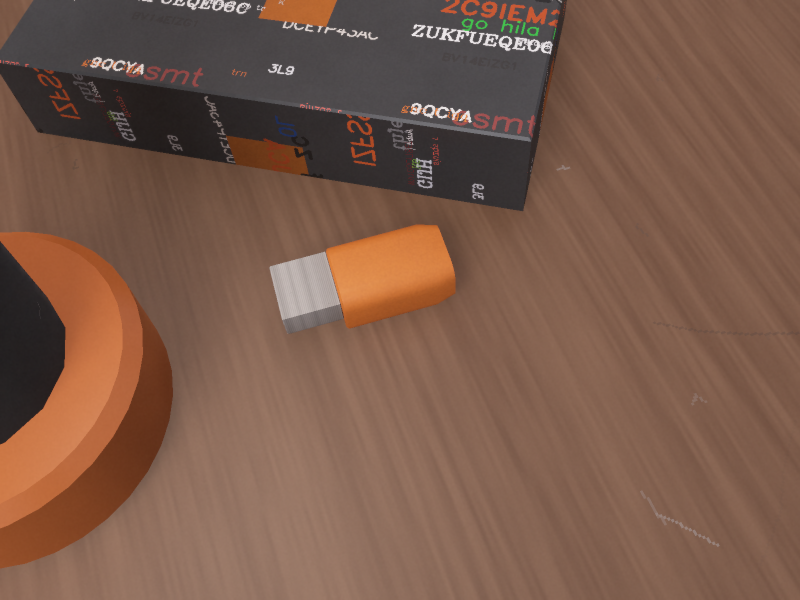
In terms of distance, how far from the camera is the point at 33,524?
0.667ft

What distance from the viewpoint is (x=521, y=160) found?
250 millimetres

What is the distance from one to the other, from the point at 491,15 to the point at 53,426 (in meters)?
0.179

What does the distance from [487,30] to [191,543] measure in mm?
178

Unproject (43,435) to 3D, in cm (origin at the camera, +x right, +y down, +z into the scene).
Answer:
(-8.7, 3.3, 20.4)

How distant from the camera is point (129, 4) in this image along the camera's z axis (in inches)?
11.05

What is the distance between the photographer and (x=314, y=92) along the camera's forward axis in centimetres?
25.5

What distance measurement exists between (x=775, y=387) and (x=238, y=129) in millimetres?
182

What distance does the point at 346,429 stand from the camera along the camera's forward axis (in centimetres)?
23.8

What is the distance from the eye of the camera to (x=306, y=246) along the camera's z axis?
270mm

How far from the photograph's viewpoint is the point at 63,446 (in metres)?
0.202

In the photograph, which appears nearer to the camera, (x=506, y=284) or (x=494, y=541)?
(x=494, y=541)

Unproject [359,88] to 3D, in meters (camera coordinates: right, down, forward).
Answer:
(-0.012, -0.065, 0.255)

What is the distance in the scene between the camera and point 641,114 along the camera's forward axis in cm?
29.0

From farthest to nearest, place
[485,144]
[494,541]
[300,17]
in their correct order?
1. [300,17]
2. [485,144]
3. [494,541]

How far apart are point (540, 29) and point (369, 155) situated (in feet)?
0.220

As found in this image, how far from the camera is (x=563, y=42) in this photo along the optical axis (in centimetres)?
31.0

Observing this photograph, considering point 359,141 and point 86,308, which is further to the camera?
point 359,141

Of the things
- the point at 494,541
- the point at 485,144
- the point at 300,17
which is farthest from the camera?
the point at 300,17

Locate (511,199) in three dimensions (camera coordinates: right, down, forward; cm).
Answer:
(3.6, -3.2, 26.7)

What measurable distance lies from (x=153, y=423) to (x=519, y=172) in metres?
0.130

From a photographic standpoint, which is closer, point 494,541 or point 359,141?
point 494,541

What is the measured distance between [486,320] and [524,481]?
51 mm
